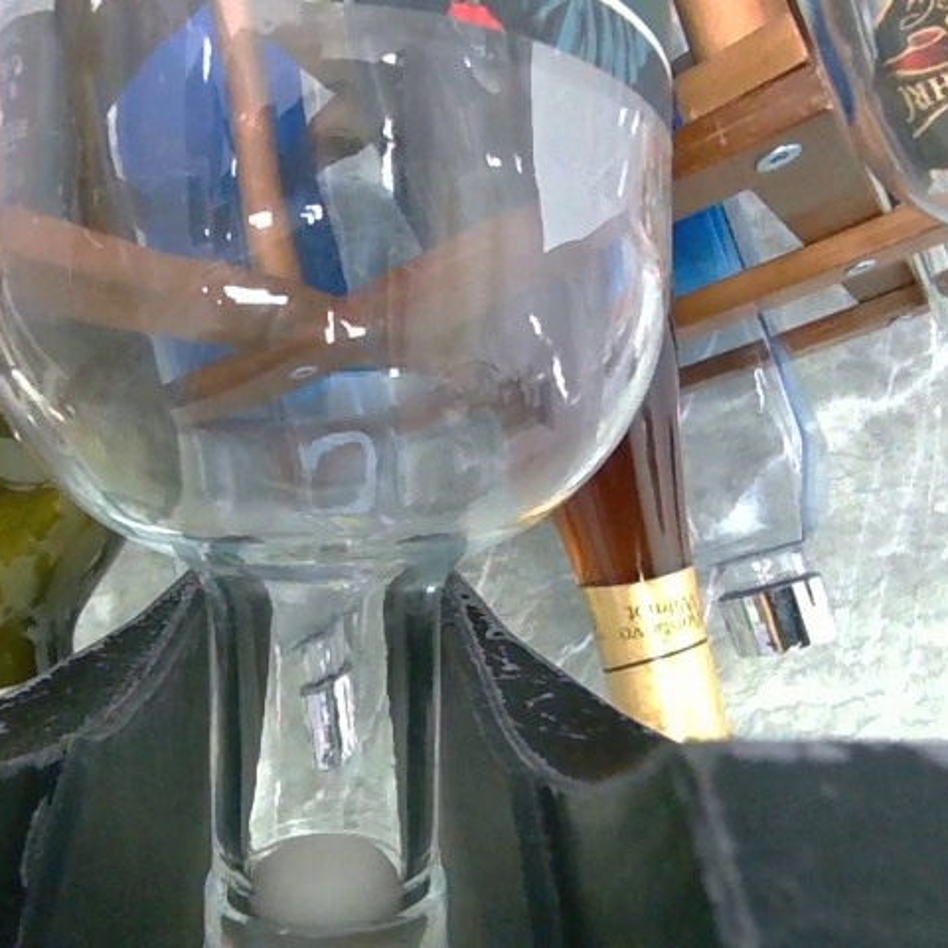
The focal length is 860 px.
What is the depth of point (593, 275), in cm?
10.2
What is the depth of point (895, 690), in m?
0.370
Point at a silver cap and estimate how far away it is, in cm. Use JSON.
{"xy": [779, 621], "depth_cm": 27.9}
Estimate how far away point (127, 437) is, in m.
0.097
